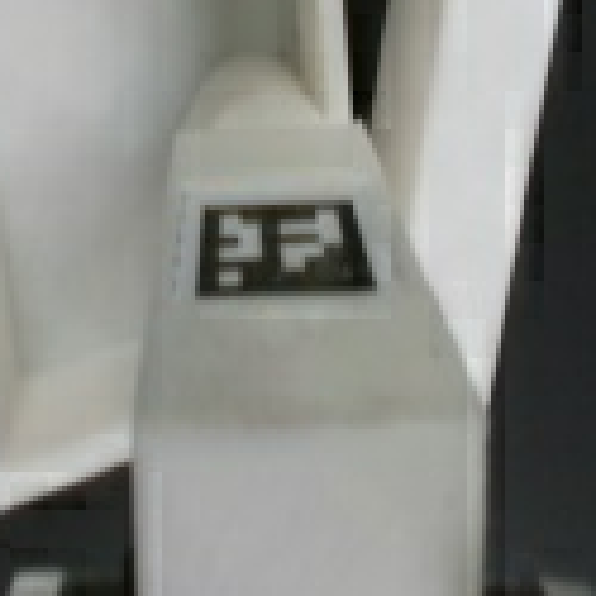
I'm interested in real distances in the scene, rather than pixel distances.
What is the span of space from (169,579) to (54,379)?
0.101 metres

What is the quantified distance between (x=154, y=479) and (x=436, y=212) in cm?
8.3

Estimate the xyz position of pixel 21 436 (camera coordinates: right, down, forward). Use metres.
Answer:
(-0.057, 0.016, 0.152)

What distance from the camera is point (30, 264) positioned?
0.155m

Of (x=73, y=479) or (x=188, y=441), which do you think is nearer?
(x=188, y=441)

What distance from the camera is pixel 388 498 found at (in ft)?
0.225

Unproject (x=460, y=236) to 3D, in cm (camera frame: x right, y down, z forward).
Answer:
(2.9, -0.6, 13.9)

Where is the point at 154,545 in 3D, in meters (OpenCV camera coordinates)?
(-0.013, 0.012, 0.067)

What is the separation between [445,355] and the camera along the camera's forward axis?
7.4cm

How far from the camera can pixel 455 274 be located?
0.461 ft

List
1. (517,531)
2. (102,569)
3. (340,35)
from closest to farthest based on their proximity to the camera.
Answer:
(340,35) → (102,569) → (517,531)

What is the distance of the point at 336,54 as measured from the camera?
0.453 ft

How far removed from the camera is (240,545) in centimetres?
6.7

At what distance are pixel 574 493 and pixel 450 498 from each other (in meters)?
0.133

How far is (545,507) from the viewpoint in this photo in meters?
0.189

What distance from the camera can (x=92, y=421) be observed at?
0.502ft

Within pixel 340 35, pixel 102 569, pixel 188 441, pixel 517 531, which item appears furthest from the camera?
pixel 517 531

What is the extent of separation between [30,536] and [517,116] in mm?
112

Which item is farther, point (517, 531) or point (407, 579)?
point (517, 531)

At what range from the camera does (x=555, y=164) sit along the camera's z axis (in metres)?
0.174

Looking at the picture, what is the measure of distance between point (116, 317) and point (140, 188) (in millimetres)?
17

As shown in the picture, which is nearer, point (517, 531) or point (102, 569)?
point (102, 569)

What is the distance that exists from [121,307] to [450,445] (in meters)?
0.105
